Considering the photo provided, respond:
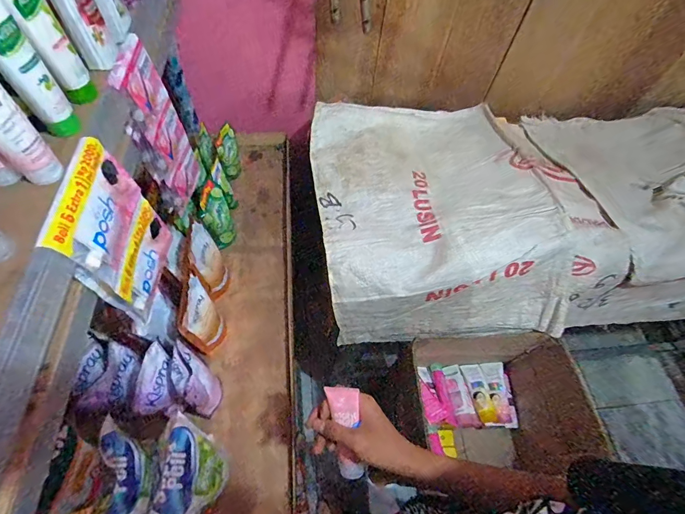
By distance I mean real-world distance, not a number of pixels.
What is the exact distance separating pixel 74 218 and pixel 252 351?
0.508 metres

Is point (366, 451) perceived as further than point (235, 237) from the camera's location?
No

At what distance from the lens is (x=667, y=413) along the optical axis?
156.9cm

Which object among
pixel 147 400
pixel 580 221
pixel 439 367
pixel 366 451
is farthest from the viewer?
pixel 439 367

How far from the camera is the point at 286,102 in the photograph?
1001mm

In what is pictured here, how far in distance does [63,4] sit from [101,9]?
5.6cm

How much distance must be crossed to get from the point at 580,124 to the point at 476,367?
0.802 metres

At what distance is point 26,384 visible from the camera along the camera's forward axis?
0.876 feet

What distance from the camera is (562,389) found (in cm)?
100.4

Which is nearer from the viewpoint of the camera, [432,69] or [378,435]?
[378,435]

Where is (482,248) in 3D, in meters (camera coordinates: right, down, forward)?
(0.282, -0.016, 0.716)

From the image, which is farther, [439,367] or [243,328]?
[439,367]

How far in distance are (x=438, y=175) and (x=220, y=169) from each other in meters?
0.520

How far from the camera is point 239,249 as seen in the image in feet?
2.861

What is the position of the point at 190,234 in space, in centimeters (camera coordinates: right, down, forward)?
(-28.5, -4.2, 66.6)

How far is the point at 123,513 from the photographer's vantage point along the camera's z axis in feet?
1.607

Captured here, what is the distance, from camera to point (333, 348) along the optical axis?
2.635 feet

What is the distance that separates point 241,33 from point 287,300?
651mm

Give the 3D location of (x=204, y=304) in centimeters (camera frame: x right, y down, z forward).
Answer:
(-25.9, 8.8, 66.7)

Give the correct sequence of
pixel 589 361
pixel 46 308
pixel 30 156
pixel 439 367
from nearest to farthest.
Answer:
1. pixel 46 308
2. pixel 30 156
3. pixel 439 367
4. pixel 589 361

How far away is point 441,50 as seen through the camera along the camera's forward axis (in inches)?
38.63

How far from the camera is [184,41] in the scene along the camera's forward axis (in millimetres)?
813

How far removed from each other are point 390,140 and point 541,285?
469 mm
